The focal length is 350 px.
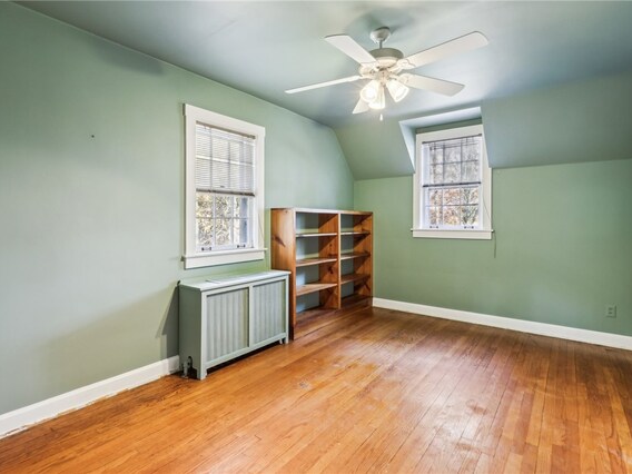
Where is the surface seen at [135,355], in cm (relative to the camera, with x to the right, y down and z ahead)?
(-147, 96, 281)

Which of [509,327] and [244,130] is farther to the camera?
[509,327]

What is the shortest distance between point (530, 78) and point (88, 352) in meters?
4.35

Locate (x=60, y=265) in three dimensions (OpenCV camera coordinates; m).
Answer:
(-1.77, 0.20, 2.37)

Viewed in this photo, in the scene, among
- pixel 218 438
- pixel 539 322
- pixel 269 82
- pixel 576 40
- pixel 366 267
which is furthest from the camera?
pixel 366 267

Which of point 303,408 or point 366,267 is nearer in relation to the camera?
point 303,408

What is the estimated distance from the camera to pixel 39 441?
6.78ft

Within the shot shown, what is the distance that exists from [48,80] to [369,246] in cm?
426

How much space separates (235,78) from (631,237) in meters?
4.32

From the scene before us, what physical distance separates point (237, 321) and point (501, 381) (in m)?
2.30

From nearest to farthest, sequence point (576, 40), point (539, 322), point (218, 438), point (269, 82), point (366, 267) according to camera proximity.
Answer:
point (218, 438), point (576, 40), point (269, 82), point (539, 322), point (366, 267)

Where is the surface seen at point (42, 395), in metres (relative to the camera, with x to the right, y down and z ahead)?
(-1.83, 1.06, 2.29)

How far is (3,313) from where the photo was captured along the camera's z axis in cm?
213

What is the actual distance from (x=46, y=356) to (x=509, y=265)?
4.73 metres

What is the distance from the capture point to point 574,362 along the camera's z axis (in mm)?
3448

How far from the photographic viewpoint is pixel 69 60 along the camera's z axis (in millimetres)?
2406

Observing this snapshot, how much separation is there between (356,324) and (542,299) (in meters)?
2.18

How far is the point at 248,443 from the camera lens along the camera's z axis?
2086 mm

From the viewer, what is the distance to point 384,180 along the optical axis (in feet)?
17.7

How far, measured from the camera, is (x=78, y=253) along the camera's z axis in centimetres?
246

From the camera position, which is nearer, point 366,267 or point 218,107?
point 218,107

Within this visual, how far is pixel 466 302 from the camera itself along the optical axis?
15.6 ft

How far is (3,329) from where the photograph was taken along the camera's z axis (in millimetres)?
2127
